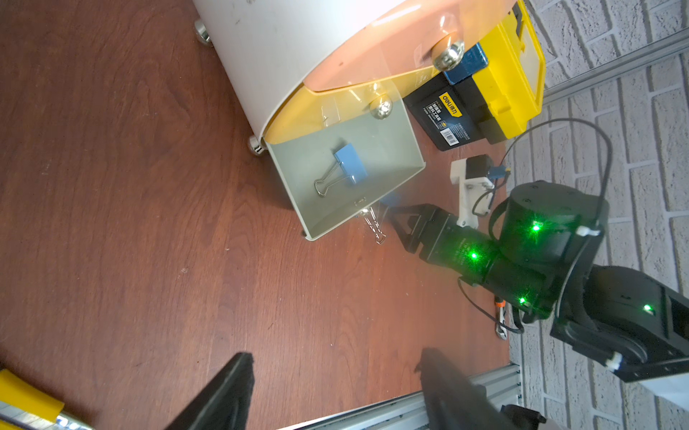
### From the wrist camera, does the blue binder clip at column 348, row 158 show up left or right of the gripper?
right

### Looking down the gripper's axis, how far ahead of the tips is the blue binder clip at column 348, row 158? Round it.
approx. 29 centimeters

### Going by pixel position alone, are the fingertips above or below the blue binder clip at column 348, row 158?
below

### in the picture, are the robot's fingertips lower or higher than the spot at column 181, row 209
lower

